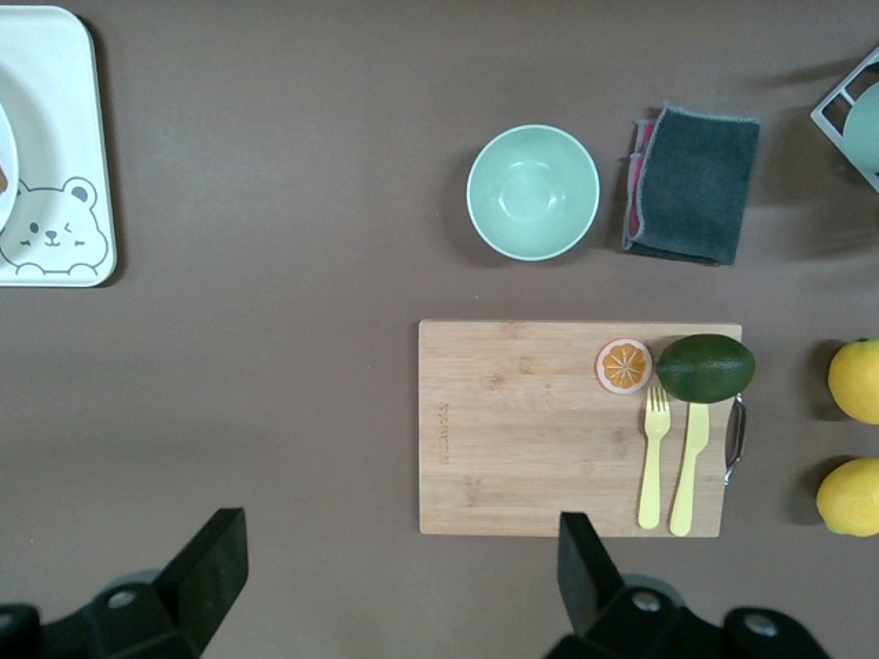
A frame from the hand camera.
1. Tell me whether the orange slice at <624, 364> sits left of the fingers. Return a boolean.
false
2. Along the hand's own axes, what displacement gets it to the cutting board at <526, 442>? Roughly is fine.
Go 0.10 meters right, 0.10 meters down and 0.39 meters forward.
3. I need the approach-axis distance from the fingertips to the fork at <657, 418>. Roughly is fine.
Roughly 0.37 meters ahead of the tips.
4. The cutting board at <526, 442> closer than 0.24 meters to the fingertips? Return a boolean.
false
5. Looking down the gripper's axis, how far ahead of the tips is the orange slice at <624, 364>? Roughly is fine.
About 0.38 meters.
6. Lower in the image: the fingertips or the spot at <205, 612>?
The spot at <205, 612> is lower in the image.
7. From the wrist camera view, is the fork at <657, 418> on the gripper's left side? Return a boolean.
false
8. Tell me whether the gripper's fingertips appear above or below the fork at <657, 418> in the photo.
In the photo, the gripper's fingertips are below the fork at <657, 418>.
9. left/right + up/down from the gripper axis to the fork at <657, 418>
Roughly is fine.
Aligning the claw with the fork at <657, 418> in the gripper frame takes 0.24 meters right and 0.07 meters down.
